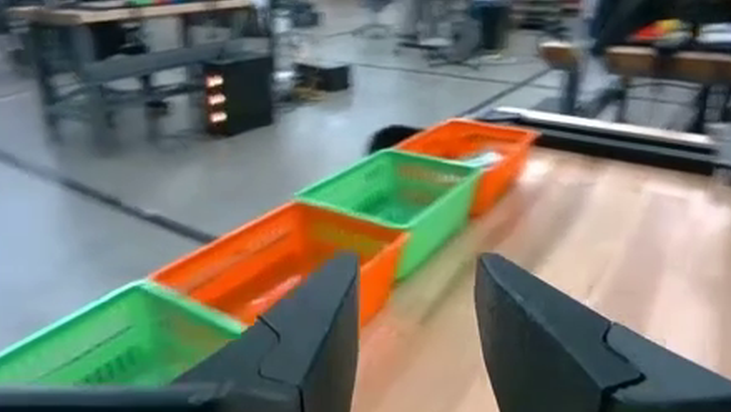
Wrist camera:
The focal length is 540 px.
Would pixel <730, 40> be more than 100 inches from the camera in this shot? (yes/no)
No.
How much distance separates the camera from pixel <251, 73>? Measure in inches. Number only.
136.4
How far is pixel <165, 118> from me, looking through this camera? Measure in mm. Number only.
3798
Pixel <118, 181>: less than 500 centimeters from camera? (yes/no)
Yes.
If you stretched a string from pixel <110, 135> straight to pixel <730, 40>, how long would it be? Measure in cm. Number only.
341.2
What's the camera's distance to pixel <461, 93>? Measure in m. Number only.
4.394
